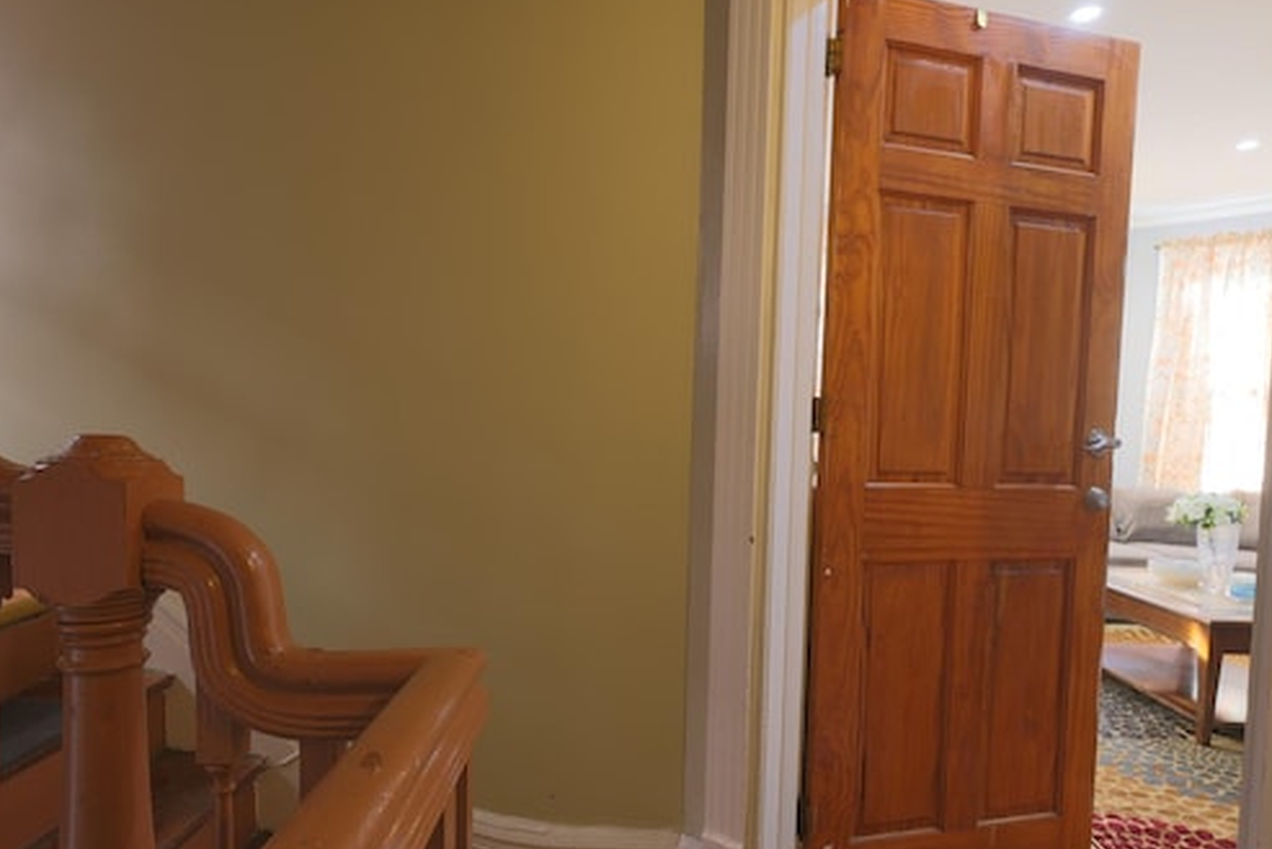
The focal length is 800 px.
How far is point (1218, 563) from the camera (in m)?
3.488
